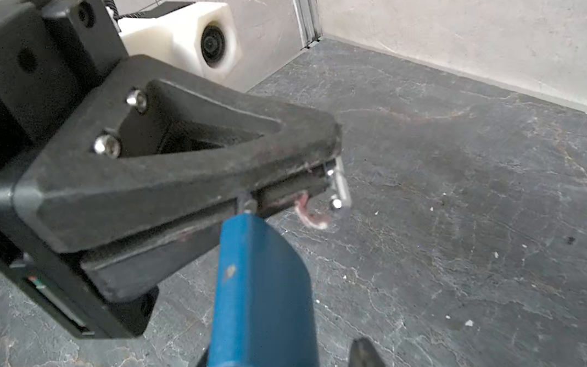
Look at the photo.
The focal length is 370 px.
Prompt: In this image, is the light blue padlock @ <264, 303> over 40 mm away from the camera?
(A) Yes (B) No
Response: A

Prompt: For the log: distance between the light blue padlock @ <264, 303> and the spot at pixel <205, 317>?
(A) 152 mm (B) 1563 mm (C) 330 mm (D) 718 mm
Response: C

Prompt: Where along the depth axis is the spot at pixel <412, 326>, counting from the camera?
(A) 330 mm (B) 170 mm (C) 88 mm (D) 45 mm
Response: A

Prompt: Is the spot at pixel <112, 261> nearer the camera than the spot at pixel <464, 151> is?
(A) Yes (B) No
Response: A

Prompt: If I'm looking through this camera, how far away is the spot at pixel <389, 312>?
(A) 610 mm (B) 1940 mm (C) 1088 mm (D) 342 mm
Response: D

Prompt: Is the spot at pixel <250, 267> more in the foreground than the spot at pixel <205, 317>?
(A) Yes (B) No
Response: A

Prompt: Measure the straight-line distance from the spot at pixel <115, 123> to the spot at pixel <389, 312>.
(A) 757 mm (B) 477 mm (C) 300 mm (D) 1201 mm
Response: C

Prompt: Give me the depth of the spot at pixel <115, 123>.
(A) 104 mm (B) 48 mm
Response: A

